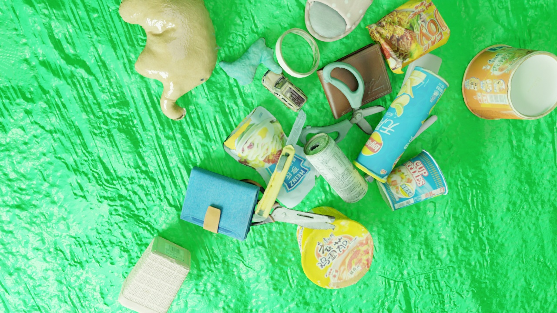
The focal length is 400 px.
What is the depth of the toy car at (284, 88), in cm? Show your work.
Edge pixels: (264, 73), (302, 106)
Actual size across the view ≈ 9.0 cm
Size in pixels = √((302 - 264)² + (106 - 73)²) = 50 px
Distance = focal length × actual size / size in pixels = 400 × 9.0 / 50 = 72.0 cm
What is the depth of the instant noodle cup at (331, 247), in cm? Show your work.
Edge pixels: (330, 206), (330, 288)
Actual size across the view ≈ 15.7 cm
Size in pixels = 288 - 206 = 82 px
Distance = focal length × actual size / size in pixels = 400 × 15.7 / 82 = 76.6 cm
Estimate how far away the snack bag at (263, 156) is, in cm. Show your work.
Edge pixels: (239, 122), (310, 191)
Actual size across the view ≈ 18.5 cm
Size in pixels = √((310 - 239)² + (191 - 122)²) = 99 px
Distance = focal length × actual size / size in pixels = 400 × 18.5 / 99 = 74.7 cm
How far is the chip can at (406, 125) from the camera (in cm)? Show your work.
Edge pixels: (434, 72), (370, 175)
Actual size across the view ≈ 22.3 cm
Size in pixels = √((434 - 370)² + (175 - 72)²) = 121 px
Distance = focal length × actual size / size in pixels = 400 × 22.3 / 121 = 73.7 cm
